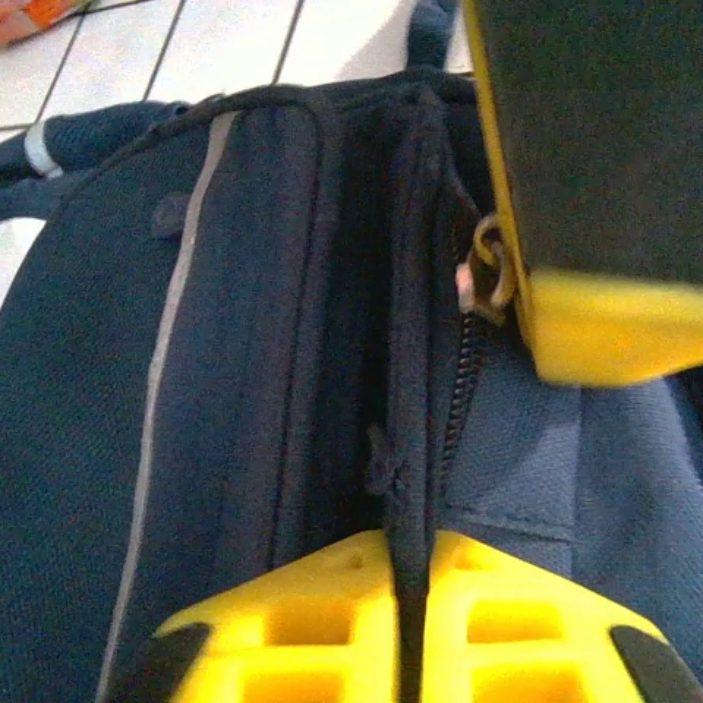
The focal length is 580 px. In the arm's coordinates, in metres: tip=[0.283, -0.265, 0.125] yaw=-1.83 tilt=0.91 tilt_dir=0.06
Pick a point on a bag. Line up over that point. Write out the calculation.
Bag: pixel (217, 299)
Spot straight below the gripper: (441, 569)
Gap right in the image ~ -0.049 m
Gap up in the image ~ 0.059 m
Image right, in the arm's axes = (cos(yaw), sin(yaw)) = (cos(-1.83), sin(-1.83)) = (-0.256, -0.967)
Image up, in the arm's axes = (-sin(yaw), cos(yaw)) = (0.967, -0.256)
Move = gap right * image right + gap up * image up = -0.049 * (-0.256, -0.967) + 0.059 * (0.967, -0.256) = (0.070, 0.032) m
New position = tip + move = (0.283, -0.265) + (0.070, 0.032) = (0.353, -0.233) m
Distance to move = sqrt(0.070**2 + 0.032**2) = 0.077 m
Already lined up (within 0.02 m)? 0.077 >= 0.02, so no
